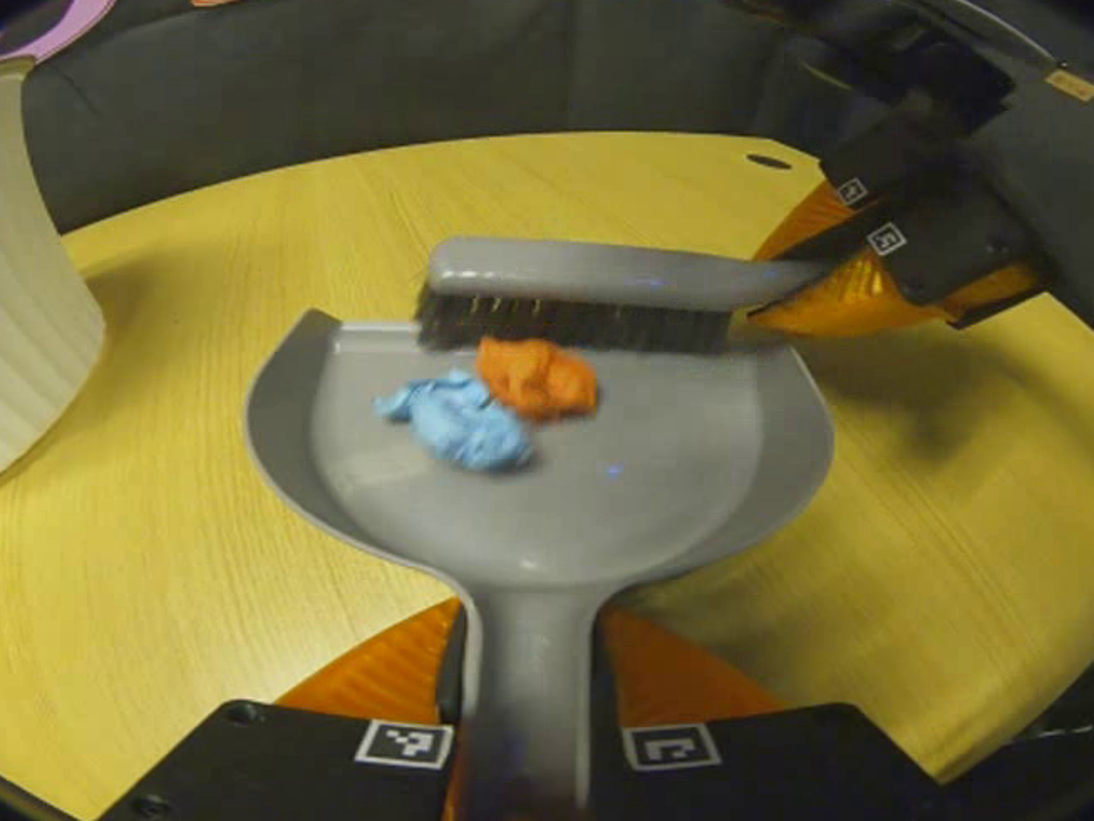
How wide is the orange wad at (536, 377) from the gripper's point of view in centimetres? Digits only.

4.3

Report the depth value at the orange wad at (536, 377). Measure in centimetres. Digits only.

19.6

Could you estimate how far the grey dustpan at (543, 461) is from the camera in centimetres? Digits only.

19.5

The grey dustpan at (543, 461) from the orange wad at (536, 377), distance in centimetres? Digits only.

3.5

